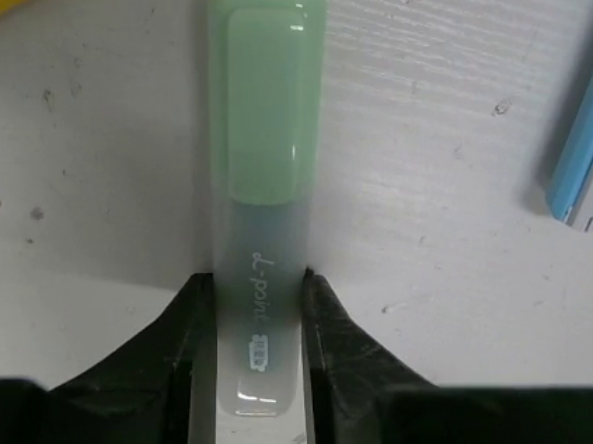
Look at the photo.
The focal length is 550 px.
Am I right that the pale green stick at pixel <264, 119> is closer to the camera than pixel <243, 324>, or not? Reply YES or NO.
YES
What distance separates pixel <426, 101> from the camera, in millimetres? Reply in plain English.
Depth: 127 mm.
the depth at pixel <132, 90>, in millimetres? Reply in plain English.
Approximately 122 mm.
